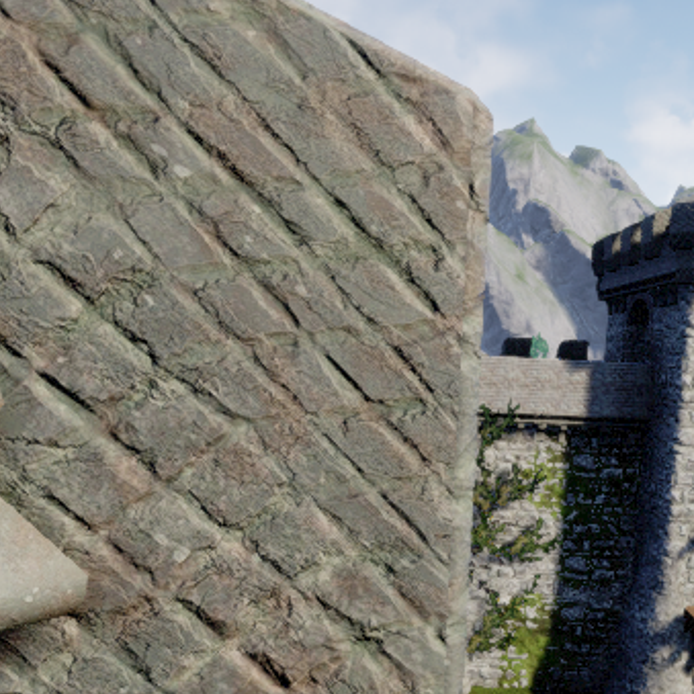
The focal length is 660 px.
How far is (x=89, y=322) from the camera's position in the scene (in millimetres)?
1239

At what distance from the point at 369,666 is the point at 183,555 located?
1.36 feet

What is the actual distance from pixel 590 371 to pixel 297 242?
30278 mm

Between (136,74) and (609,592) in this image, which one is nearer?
(136,74)

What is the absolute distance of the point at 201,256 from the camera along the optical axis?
4.03ft

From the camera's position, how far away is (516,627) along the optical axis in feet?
97.9

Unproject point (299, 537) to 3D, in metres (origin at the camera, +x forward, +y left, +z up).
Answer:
(1.21, 0.09, -0.36)

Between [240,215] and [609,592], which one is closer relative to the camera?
[240,215]

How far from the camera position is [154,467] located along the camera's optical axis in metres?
1.23

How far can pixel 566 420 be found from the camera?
2945cm

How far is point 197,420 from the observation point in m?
1.23

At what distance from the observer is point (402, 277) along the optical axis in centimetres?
121

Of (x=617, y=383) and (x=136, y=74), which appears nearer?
(x=136, y=74)

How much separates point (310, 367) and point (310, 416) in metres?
0.09

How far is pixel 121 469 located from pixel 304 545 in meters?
0.36

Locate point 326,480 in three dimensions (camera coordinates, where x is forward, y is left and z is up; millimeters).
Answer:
(1210, 36, -252)

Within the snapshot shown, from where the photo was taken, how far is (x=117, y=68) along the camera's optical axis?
1.24m

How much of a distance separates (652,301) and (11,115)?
3264 cm

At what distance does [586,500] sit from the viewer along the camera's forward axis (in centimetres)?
2970

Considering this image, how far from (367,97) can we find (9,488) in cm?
96

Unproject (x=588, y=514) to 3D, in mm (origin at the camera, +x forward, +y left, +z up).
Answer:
(29694, -11576, -8047)
